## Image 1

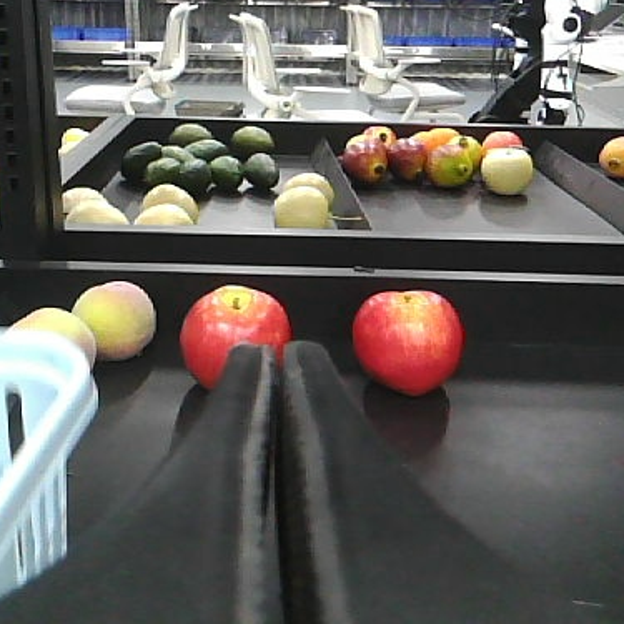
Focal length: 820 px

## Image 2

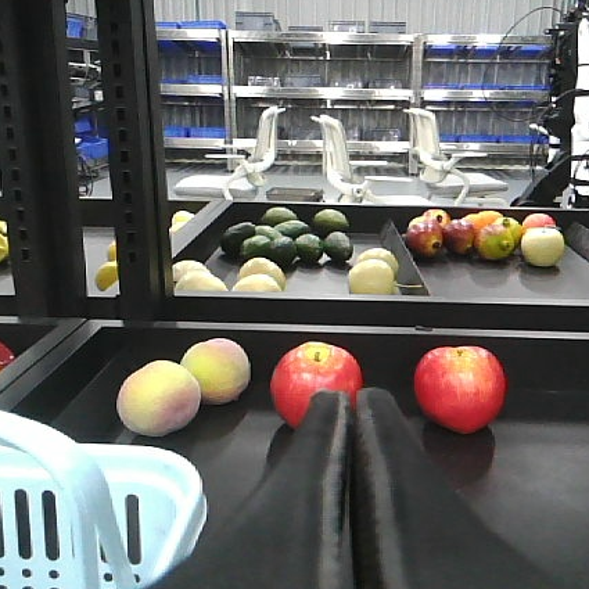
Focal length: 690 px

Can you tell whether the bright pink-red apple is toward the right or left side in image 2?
right
